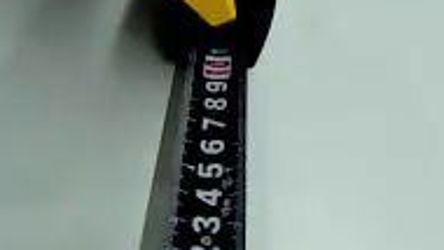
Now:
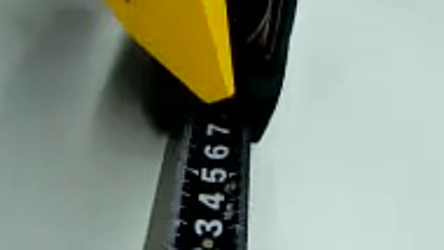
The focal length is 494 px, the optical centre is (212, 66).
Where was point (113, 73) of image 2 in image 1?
[122, 18]
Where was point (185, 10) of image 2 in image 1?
out of view
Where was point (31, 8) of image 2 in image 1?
out of view
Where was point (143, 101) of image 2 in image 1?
[150, 40]
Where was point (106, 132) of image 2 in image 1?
[118, 66]
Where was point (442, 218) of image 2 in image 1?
[423, 138]
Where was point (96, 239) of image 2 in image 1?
[112, 154]
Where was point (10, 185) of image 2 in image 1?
[33, 113]
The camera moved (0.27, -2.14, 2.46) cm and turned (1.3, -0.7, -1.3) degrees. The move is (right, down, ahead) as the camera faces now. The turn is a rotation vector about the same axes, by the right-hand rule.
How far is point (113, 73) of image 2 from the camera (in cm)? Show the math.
Same point in image 1: (122, 18)
Lens distortion: small
Without the rotation = (122, 18) rotated by (-1.3, 0.7, 1.3) degrees = (129, 27)
Parallax in y = 27 − 73 = -46 px
Pixels from centre = 27 − 66 = -39 px
Depth = (focal length × move down − pixels from centre × move ahead) ÷ parallax = (494 × (-2.14) − (-39) × 2.46) ÷ (-46) = (-1057.16 − (-95.94)) ÷ (-46) = -961.22 ÷ (-46) = 20.9 cm
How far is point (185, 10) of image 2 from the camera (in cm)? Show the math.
Same point in image 1: out of view, so can't triangulate
Depth by eye ≈ 13.8 cm
